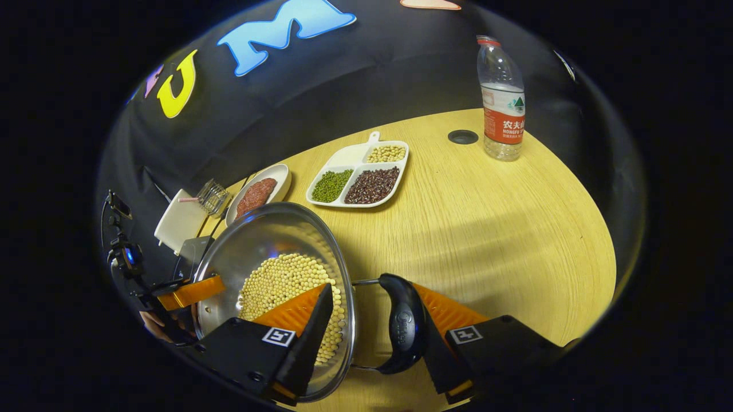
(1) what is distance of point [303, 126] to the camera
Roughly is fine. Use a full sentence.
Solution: Point [303, 126] has a depth from the camera of 43 centimetres.
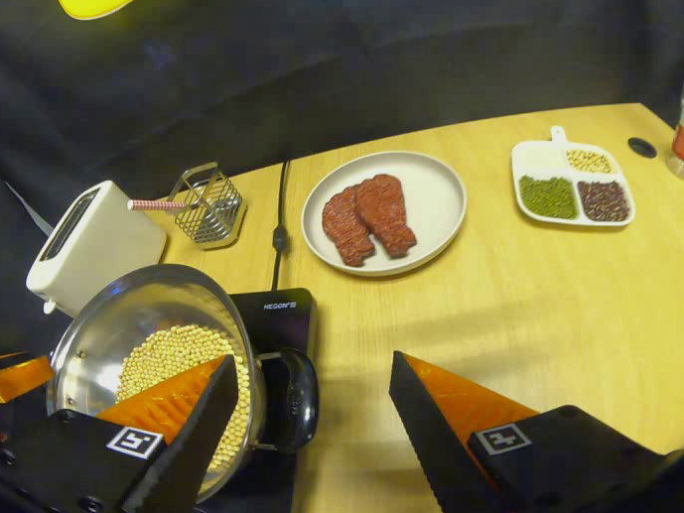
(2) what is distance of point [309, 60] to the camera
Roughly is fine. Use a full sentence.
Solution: Point [309, 60] has a depth from the camera of 40 centimetres.
